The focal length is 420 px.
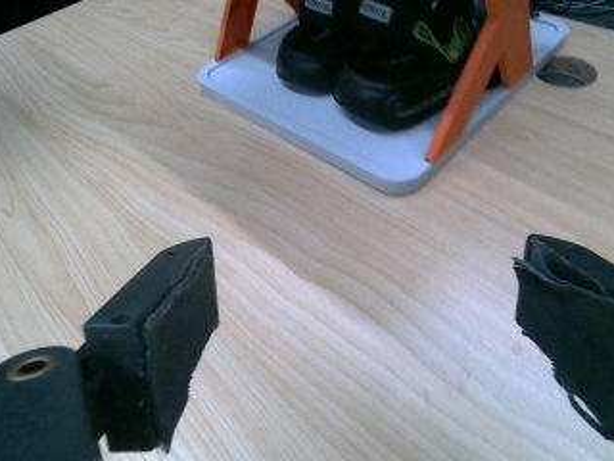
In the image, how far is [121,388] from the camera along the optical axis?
0.215 feet

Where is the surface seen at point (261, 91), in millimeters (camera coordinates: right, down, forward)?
(-38, -119, 360)

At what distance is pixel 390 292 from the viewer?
236 mm

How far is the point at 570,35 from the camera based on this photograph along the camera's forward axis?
0.37 m

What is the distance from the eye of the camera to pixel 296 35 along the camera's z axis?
34.8 cm

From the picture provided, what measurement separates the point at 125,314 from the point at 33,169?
348mm

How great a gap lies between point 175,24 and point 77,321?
37.2cm

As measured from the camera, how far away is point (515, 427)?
7.28 inches

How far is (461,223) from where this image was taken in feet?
0.85

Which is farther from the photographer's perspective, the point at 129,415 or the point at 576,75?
the point at 576,75

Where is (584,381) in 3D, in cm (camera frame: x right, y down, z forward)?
(5.0, 2.7, 7.2)

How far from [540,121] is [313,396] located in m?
0.26

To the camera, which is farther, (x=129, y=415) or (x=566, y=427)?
(x=566, y=427)

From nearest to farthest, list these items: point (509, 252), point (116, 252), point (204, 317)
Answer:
point (204, 317) < point (509, 252) < point (116, 252)

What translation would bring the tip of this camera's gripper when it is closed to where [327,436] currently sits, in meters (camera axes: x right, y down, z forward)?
(-0.006, 0.090, 0.083)

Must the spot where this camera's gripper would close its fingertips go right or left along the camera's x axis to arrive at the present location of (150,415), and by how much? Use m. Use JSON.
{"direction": "left", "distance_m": 0.040}

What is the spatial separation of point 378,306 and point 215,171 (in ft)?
0.54

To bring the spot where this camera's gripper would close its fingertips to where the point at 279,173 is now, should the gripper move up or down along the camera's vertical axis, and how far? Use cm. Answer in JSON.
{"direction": "up", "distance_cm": 4.8}

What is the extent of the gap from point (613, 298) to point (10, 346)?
0.959ft

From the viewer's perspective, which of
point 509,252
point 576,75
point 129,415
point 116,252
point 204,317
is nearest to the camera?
point 129,415

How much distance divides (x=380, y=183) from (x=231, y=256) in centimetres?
10.9

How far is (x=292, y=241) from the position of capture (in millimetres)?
268

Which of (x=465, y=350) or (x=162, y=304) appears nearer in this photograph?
(x=162, y=304)

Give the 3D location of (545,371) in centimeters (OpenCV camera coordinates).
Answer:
(11.8, 7.0, 19.7)

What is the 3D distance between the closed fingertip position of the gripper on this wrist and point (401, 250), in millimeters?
147

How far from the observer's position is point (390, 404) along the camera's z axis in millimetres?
199

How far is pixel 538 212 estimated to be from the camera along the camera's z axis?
0.839ft
